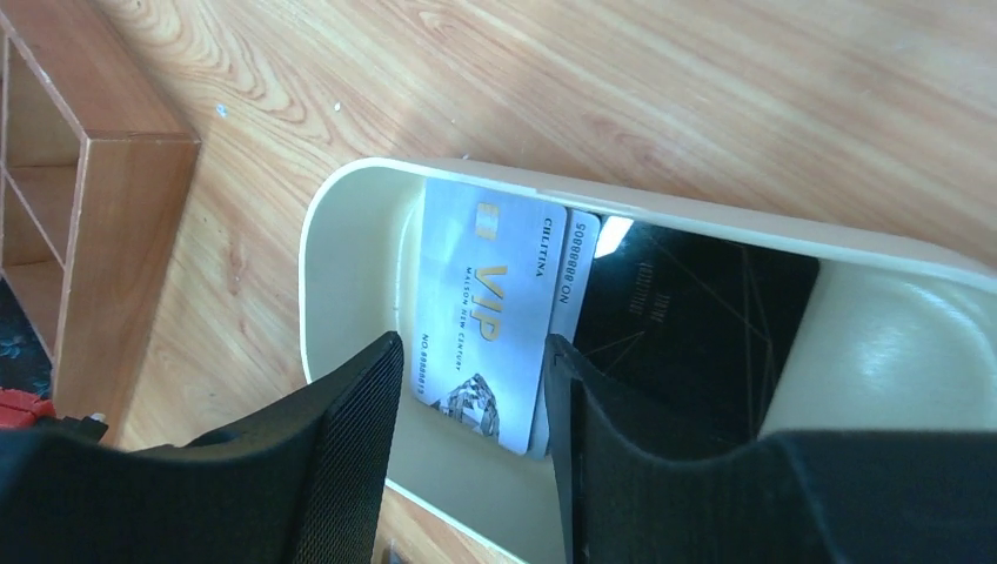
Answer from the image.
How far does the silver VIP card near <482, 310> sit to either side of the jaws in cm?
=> 0.2 cm right
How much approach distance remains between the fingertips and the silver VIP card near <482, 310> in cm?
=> 2.2 cm
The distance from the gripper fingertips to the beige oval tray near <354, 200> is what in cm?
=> 6.3 cm
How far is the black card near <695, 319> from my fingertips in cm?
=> 6.2 cm
